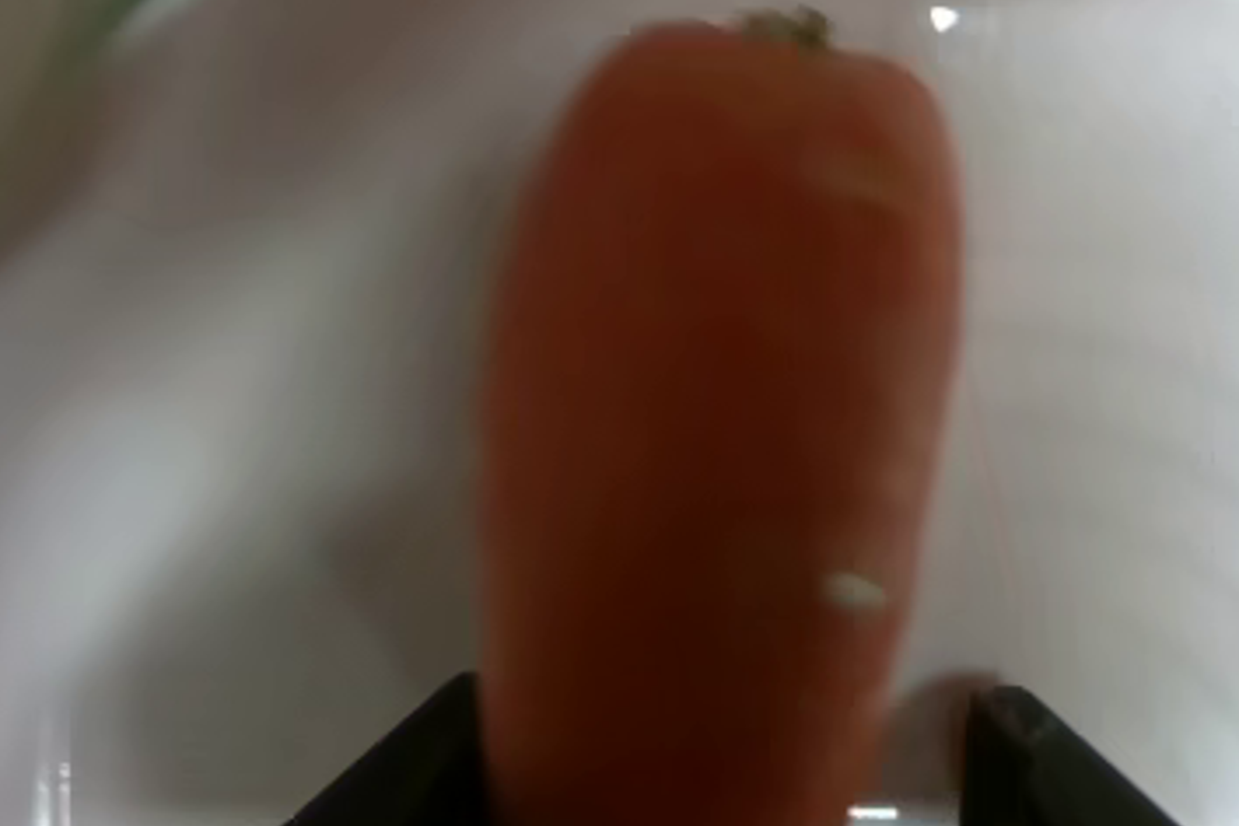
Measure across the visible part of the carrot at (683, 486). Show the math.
Physical span ~ 3.5 cm
Opposite edges: (484, 486), (925, 486)
Apparent span = 925 - 484 = 441 px
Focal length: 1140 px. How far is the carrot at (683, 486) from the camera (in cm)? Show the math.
Depth = focal length * physical span / apparent span = 1140 * 3.5 / 441 = 9.0 cm
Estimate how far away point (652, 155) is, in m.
0.083
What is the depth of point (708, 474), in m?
0.086
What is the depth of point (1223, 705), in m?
0.099
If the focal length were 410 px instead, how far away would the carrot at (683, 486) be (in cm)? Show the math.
Depth = focal length * physical span / apparent span = 410 * 3.5 / 441 = 3.3 cm
